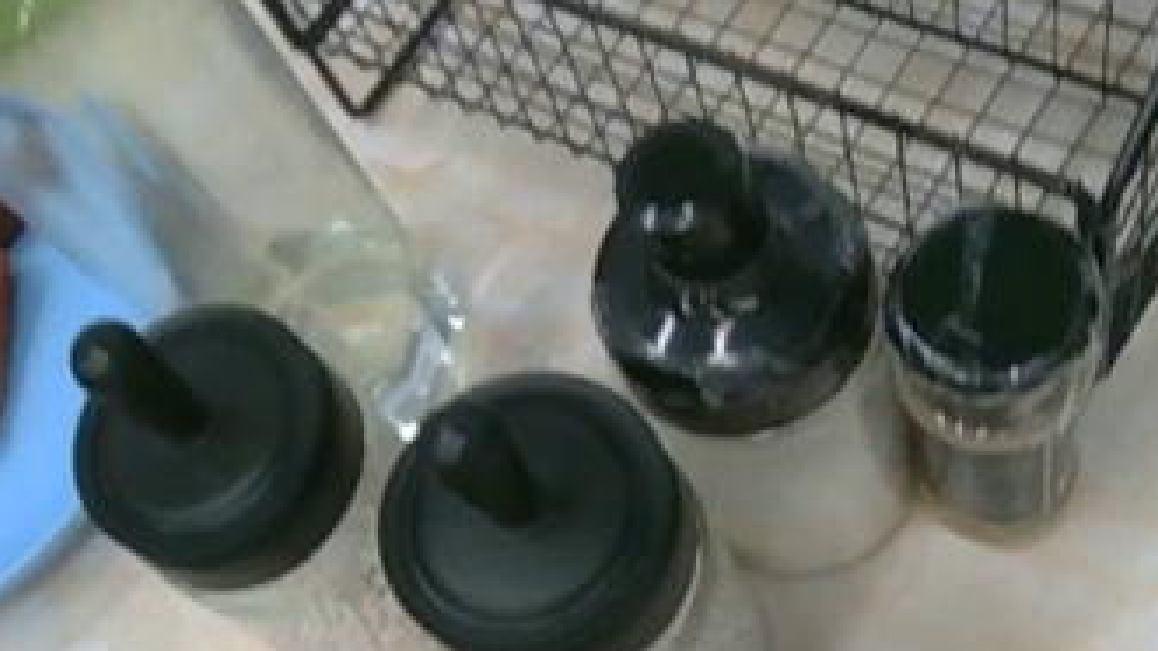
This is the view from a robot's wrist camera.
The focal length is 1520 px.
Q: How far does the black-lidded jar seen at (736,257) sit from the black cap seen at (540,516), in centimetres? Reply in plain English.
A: From the black cap seen at (540,516) to the black-lidded jar seen at (736,257) it is 6.3 centimetres.
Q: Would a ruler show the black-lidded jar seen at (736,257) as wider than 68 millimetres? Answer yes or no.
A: No.
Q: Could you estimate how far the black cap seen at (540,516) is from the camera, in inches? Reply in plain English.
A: From the lens, the black cap seen at (540,516) is about 11.7 inches away.
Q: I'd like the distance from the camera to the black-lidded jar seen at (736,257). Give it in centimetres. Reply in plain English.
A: The camera sees the black-lidded jar seen at (736,257) at a depth of 29.3 centimetres.
